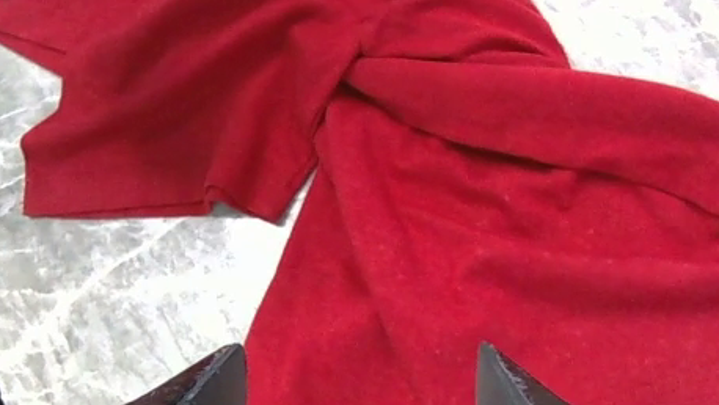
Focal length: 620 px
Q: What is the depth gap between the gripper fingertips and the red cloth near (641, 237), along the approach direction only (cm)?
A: 12.4cm
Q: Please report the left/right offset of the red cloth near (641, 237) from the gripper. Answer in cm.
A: right 12.8cm
